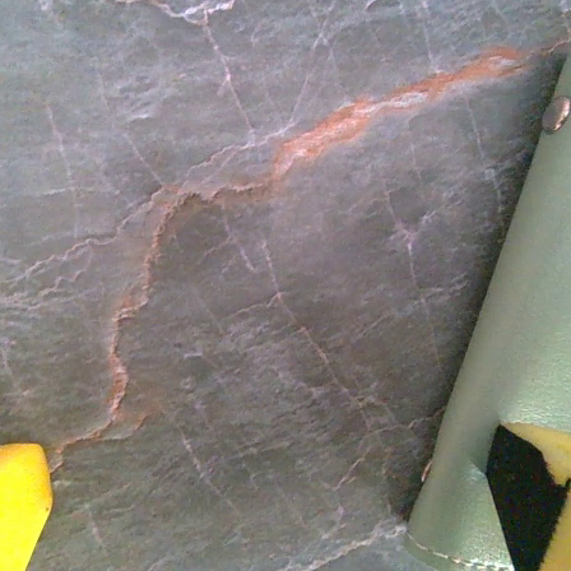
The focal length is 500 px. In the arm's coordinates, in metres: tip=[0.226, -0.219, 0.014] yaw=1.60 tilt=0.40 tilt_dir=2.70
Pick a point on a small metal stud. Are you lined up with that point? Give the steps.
Small metal stud: at (558, 111)
Spot straight below the gripper: (260, 438)
Error right in the picture ≈ 0.055 m
Error up in the picture ≈ 0.061 m
Picture right, in the arm's axes = (cos(yaw), sin(yaw)) = (cos(1.60), sin(1.60)) = (-0.029, 1.000)
Picture up, in the arm's axes = (-sin(yaw), cos(yaw)) = (-1.000, -0.029)
Move = error right * picture right + error up * picture up = 0.055 * (-0.029, 1.000) + 0.061 * (-1.000, -0.029) = (-0.063, 0.053) m
Goal = tip + move = (0.226, -0.219) + (-0.063, 0.053) = (0.163, -0.166) m
Length of the move = sqrt((-0.063)^2 + 0.053^2) = 0.082 m
Lined up (within 0.02 m)? 0.082 >= 0.02, so no
